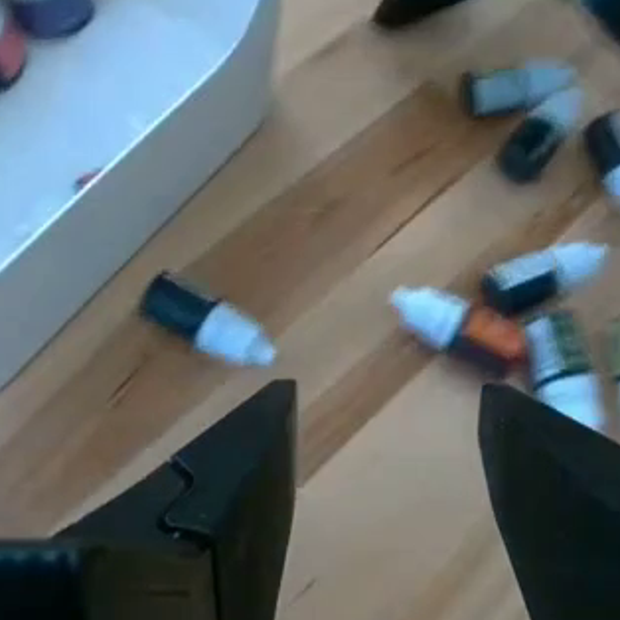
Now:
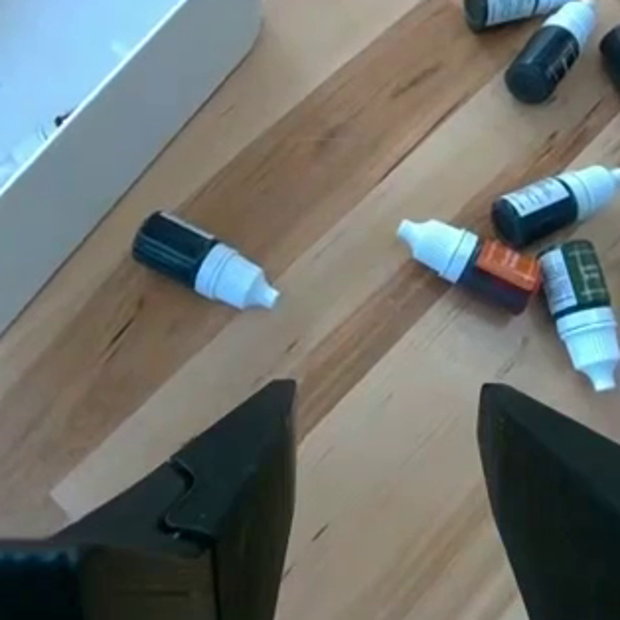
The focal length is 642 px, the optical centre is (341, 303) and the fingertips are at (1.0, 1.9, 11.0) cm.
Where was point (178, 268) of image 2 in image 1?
[181, 326]
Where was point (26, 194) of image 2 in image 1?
[47, 250]
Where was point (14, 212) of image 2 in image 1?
[36, 265]
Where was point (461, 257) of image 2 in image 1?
[451, 324]
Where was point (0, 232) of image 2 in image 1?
[20, 285]
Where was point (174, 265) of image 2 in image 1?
[178, 322]
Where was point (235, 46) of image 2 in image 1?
[246, 123]
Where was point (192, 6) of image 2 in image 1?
[211, 84]
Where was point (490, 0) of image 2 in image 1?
[481, 93]
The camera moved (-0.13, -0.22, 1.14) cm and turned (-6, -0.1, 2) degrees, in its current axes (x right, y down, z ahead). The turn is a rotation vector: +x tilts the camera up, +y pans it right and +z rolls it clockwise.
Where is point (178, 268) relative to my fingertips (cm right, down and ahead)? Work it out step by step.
In image 1: (181, 326)
Lens distortion: small
Without the rotation = (181, 326) rotated by (6, 0.1, -2) degrees = (182, 264)
Disparity in x = 182 - 178 = 4 px, too small to triangulate
Estimated depth ~ 21.0 cm
Right of the camera = (x - centre x) * depth / focal length = (178 - 341) * 21.0 / 642 = -5.3 cm
Down from the camera = (y - centre y) * depth / focal length = (268 - 303) * 21.0 / 642 = -1.1 cm
From the fingertips = (right, down, depth) - fingertips = (-5.3, -1.1, 21.0) - (1.0, 1.9, 11.0) = (-6.3, -3.0, 10.0) cm
Between the fingers? no
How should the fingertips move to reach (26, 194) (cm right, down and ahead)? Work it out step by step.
In image 1: (47, 250)
Lens distortion: small
Without the rotation = (47, 250) rotated by (6, 0.1, -2) degrees = (42, 192)
Disparity in x = 42 - 26 = 16 px
Pixels from centre = 42 - 341 = -299 px
Depth = (focal length * move right - pixels from centre * move ahead) / disparity = (642 * (-0.13) - (-299) * 1.14) / 16 = (-83.46 - (-340.86)) / 16 = 257.4 / 16 = 16.1 cm
Right of the camera = (x - centre x) * depth / focal length = (26 - 341) * 16.1 / 642 = -7.9 cm
Down from the camera = (y - centre y) * depth / focal length = (194 - 303) * 16.1 / 642 = -2.7 cm
From the fingertips = (right, down, depth) - fingertips = (-7.9, -2.7, 16.1) - (1.0, 1.9, 11.0) = (-8.9, -4.6, 5.1) cm
Between the fingers? no
